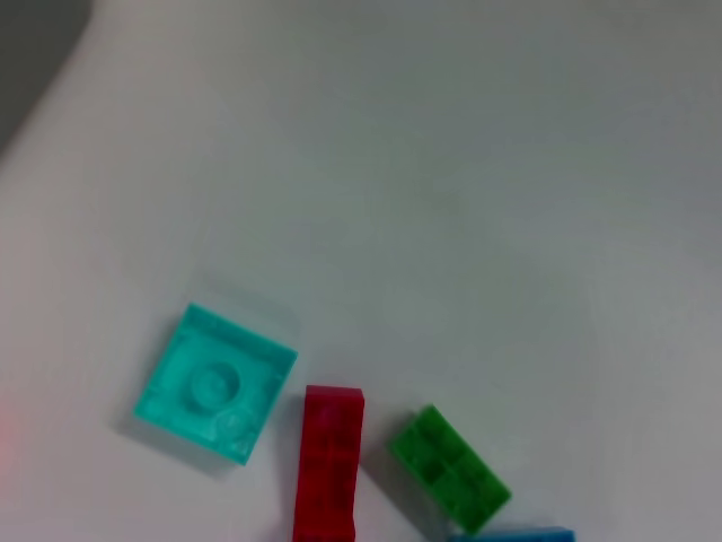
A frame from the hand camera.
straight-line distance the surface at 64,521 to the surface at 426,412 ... 10 cm
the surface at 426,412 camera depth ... 18 cm
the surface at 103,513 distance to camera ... 18 cm
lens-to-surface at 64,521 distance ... 18 cm
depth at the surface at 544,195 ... 20 cm
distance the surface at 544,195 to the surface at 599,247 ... 2 cm
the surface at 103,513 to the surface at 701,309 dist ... 18 cm
